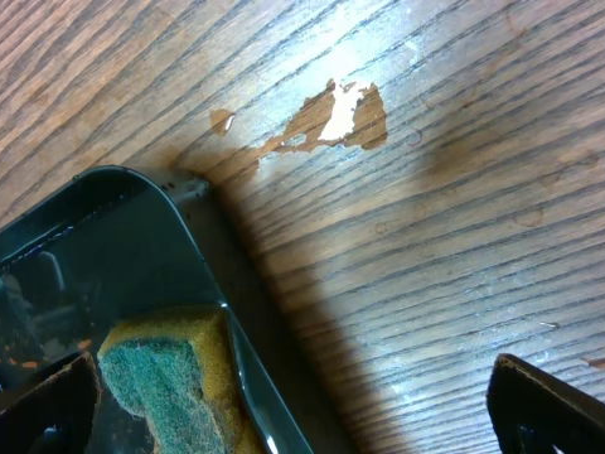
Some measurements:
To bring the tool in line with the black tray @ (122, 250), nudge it left.
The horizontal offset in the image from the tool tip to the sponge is 49 mm to the left.
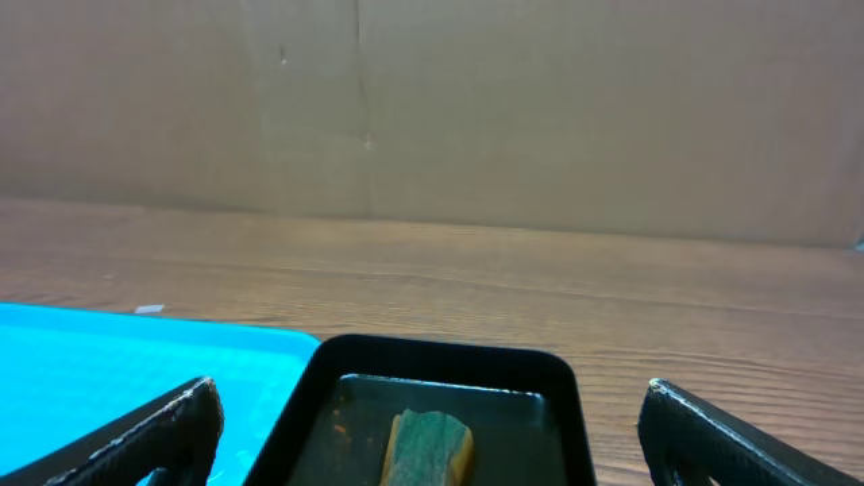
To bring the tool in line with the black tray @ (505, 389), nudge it right.
